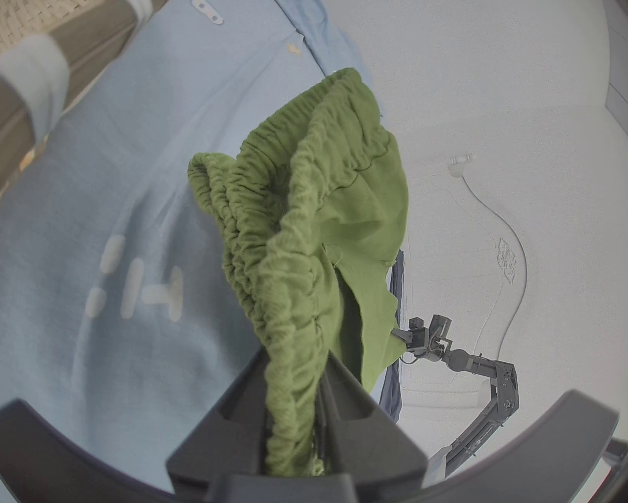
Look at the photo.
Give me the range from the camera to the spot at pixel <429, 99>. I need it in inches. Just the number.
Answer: 46.8
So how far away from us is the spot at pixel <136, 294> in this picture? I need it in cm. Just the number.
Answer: 6.7
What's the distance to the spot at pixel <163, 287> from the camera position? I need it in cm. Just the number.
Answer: 7.9
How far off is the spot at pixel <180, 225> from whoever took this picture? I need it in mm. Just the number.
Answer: 90
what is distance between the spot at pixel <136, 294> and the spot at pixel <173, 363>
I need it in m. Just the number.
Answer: 0.040
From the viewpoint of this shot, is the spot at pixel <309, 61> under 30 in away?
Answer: yes
